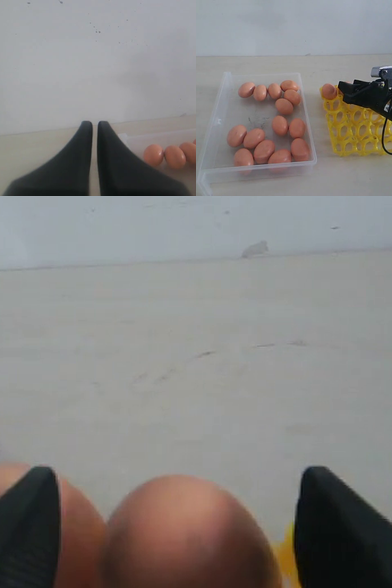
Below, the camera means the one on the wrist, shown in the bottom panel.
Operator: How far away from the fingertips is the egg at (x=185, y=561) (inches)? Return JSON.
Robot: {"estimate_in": 0.6}
